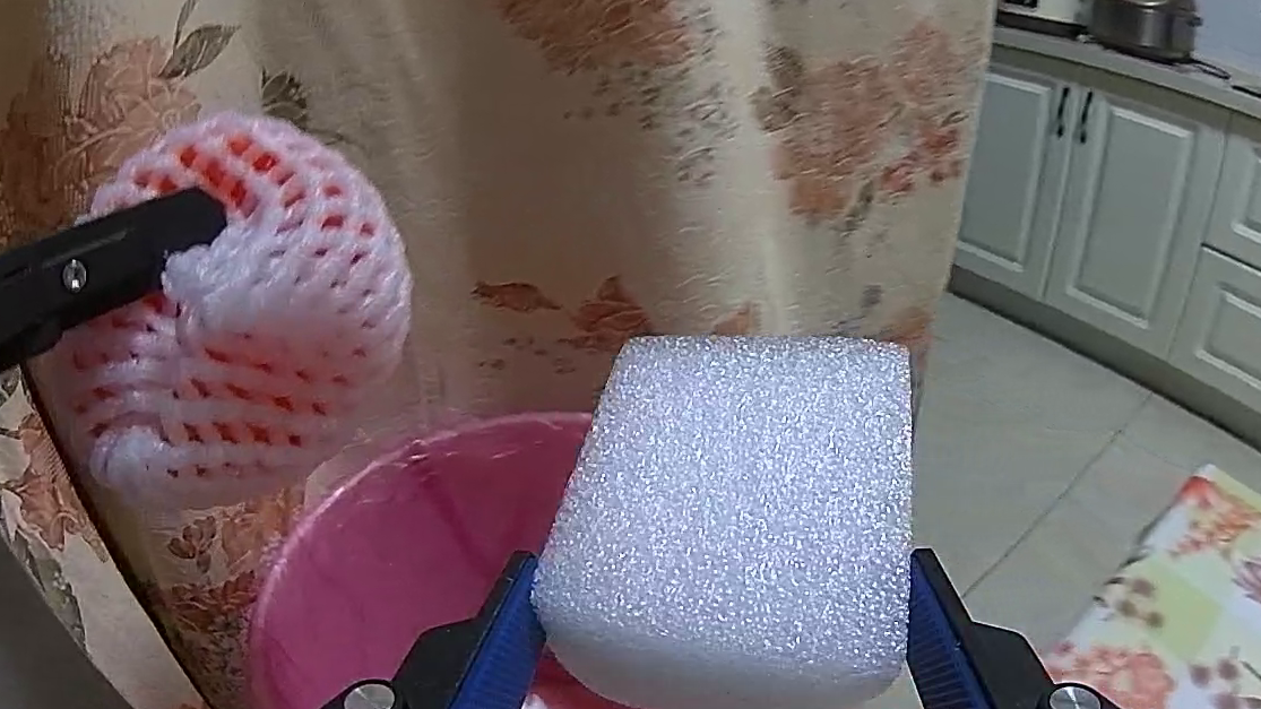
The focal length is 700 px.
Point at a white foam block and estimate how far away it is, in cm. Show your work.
Position in the image: (720, 573)
Edges: (553, 529), (909, 540)
Apparent span = √((909 − 553)² + (540 − 529)²) = 356 px
Actual span ≈ 5.8 cm
Depth = focal length × actual span / apparent span = 700 × 5.8 / 356 = 11.4 cm
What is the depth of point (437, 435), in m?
0.34
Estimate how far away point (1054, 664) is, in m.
0.30
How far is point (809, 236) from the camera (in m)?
0.43
